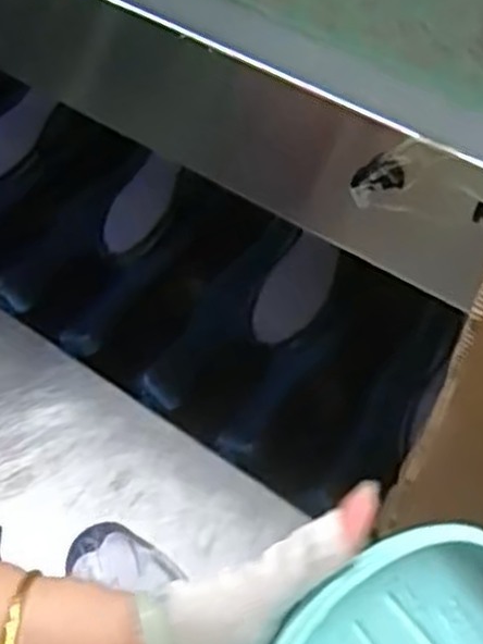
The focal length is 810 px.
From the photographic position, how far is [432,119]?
0.36m

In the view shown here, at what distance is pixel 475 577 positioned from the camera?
0.32 m

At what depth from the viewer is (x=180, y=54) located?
0.82 m

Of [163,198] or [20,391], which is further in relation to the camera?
[163,198]

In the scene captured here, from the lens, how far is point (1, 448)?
695mm

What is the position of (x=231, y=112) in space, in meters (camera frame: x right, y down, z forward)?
(-0.011, -0.229, 0.865)

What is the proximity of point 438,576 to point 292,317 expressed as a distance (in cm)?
50.6

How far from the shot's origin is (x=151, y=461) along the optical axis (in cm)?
70.1

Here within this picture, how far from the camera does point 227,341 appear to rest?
818 mm

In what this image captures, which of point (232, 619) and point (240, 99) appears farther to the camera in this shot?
point (240, 99)

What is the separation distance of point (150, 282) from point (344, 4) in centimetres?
48.3

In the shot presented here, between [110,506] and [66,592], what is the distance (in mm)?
329

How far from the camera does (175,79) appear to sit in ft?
2.78

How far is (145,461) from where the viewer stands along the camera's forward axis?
27.61 inches

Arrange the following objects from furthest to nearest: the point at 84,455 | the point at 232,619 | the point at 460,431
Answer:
the point at 84,455
the point at 460,431
the point at 232,619

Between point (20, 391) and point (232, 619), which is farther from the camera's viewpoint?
point (20, 391)

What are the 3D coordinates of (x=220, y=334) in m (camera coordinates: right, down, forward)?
(-0.021, 0.008, 0.819)

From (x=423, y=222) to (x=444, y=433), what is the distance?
1.282 ft

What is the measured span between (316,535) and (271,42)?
217mm

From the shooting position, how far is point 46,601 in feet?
1.14

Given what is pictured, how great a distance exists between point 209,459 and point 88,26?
1.470 feet

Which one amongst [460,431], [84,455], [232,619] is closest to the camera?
[232,619]

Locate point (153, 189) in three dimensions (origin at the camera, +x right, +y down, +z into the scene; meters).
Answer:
(-0.093, -0.142, 0.859)
